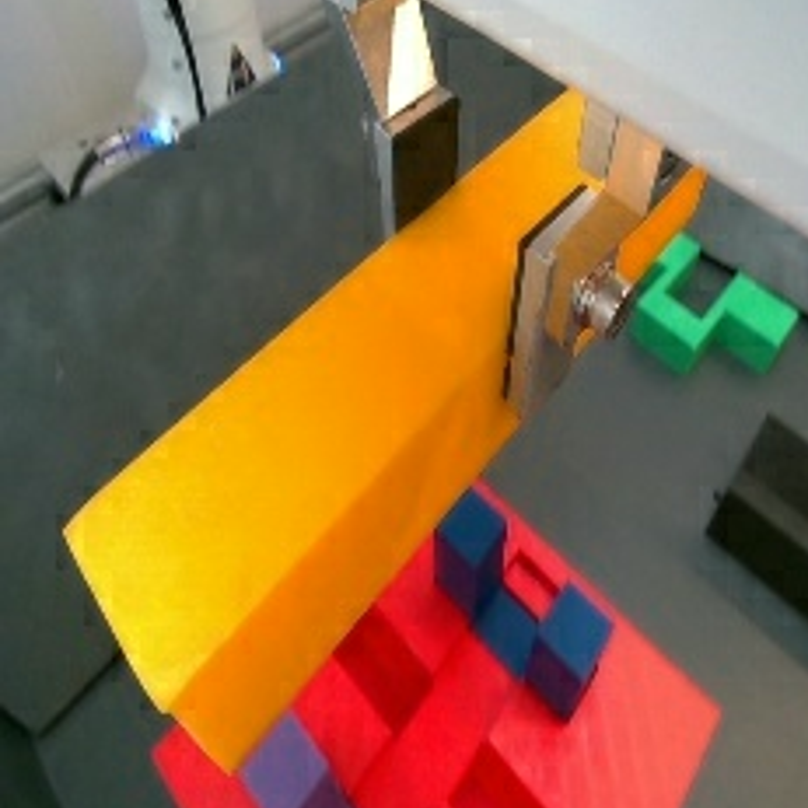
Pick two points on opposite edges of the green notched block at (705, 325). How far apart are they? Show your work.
True size ≈ 10.1 cm
Edges: (675, 371), (739, 275)
Size in pixels = √((739 - 675)² + (371 - 275)²) = 115 px
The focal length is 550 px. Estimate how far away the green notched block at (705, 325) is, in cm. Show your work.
Depth = focal length · true size / size in pixels = 550 · 10.1 / 115 = 48.3 cm
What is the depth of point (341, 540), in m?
0.116
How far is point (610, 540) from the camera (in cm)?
42.7
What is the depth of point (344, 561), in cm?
12.0
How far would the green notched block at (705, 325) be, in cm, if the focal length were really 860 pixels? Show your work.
Depth = focal length · true size / size in pixels = 860 · 10.1 / 115 = 75.5 cm
